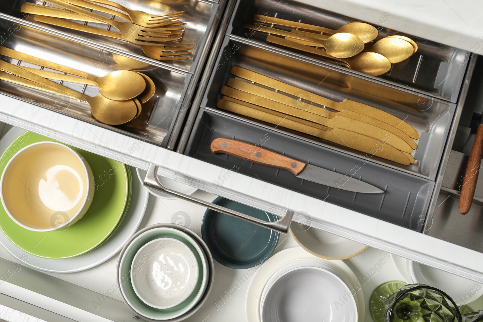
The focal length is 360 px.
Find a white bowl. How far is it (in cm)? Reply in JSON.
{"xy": [305, 264], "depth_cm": 47.5}
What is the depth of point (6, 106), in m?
0.365
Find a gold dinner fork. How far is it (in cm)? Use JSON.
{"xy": [144, 46], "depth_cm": 47.1}
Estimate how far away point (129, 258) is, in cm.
47.3
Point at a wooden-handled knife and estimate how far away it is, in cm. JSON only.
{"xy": [290, 165], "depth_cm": 43.8}
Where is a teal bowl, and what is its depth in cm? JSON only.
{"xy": [238, 235], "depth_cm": 50.9}
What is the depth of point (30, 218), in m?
0.488
